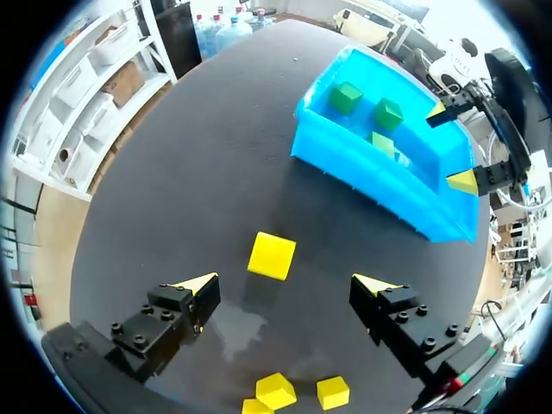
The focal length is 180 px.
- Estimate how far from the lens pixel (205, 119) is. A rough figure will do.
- approximately 18cm
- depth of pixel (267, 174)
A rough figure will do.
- approximately 18cm
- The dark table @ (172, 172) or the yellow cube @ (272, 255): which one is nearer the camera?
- the yellow cube
